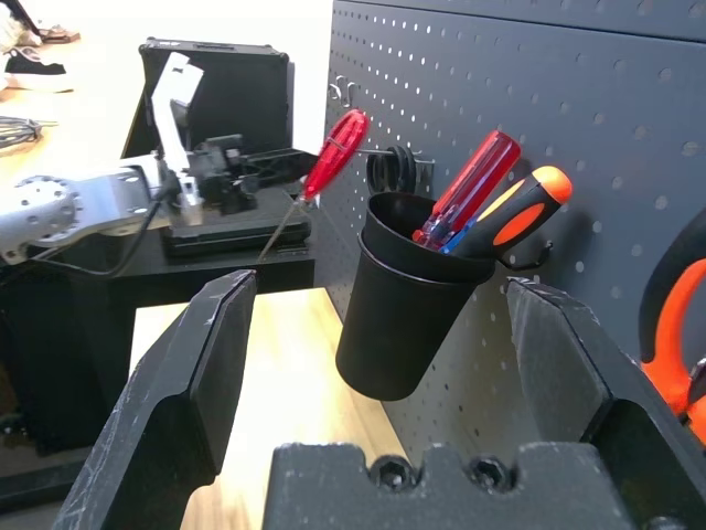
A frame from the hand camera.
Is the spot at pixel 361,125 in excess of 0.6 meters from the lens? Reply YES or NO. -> NO.
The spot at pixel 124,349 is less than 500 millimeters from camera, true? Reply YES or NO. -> NO.
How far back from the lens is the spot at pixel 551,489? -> Approximately 5.4 centimeters.
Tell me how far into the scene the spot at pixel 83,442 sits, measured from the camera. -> 103.3 centimeters or so.
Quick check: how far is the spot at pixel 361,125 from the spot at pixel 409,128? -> Best guess: 8.3 centimeters.
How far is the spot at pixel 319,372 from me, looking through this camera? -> It's roughly 56.9 centimeters from the lens.
